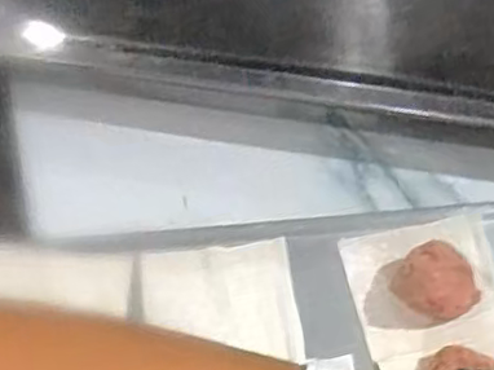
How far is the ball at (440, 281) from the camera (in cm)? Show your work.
Edges: (409, 251), (462, 317)
True size ~ 4.6 cm
Apparent size = sqrt((462 - 409)**2 + (317 - 251)**2) = 85 px
Focal length ~ 790 px
Distance = focal length * true size / apparent size = 790 * 4.6 / 85 = 42.8 cm
